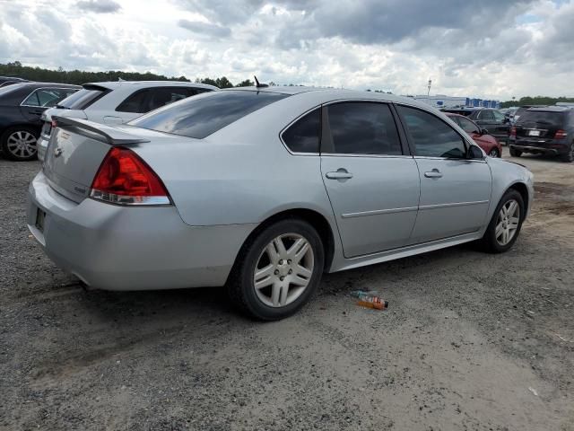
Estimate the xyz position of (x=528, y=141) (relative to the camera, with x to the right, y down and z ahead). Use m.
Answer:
(7.68, -2.35, 16.12)

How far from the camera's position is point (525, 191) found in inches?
220

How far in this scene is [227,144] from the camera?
124 inches

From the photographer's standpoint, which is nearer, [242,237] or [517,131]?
[242,237]

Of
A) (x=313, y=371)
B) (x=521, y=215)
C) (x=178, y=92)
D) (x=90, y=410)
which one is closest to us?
(x=90, y=410)

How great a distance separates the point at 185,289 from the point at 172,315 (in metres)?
0.46

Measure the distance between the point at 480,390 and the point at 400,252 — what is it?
5.28 ft

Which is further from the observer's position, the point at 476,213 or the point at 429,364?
the point at 476,213

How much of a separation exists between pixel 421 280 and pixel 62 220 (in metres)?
2.96

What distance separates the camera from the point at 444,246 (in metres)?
4.70

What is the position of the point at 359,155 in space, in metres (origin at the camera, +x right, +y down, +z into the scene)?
(0.54, -0.45, 3.81)

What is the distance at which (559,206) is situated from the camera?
28.1 ft

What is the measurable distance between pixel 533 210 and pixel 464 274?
4.11 meters

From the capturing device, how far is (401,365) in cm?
301

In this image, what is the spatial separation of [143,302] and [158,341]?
62 cm

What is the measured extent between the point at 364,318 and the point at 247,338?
2.97 feet

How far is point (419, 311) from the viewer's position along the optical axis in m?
3.79

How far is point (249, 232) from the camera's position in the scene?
312 cm

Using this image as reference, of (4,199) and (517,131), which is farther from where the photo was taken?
(517,131)

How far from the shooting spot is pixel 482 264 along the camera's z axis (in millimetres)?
5020

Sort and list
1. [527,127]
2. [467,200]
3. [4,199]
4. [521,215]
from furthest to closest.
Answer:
[527,127]
[4,199]
[521,215]
[467,200]

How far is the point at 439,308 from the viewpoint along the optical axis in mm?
3861

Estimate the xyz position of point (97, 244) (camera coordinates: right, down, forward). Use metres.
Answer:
(-1.04, 0.16, 2.77)
